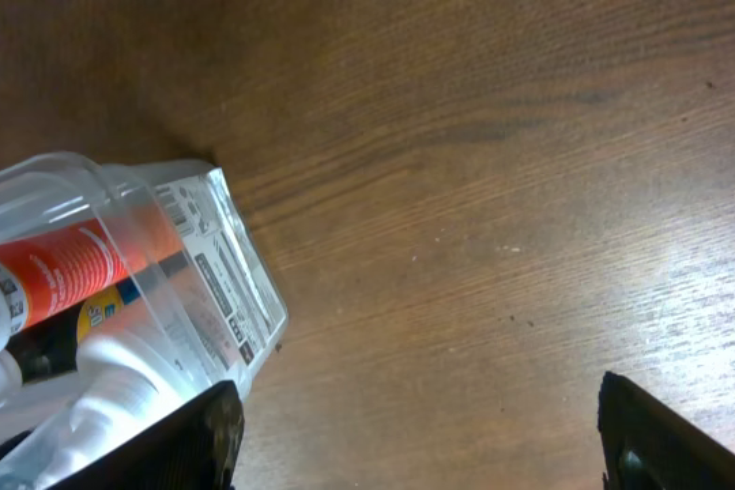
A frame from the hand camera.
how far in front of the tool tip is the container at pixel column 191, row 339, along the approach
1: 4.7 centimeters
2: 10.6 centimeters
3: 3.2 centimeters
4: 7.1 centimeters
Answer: 4
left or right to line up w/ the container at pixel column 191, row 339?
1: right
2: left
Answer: 2
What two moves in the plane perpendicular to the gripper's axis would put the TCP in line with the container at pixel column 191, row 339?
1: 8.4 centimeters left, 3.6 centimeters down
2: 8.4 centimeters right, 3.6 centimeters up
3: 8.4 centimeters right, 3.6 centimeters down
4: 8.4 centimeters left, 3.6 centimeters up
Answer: 1
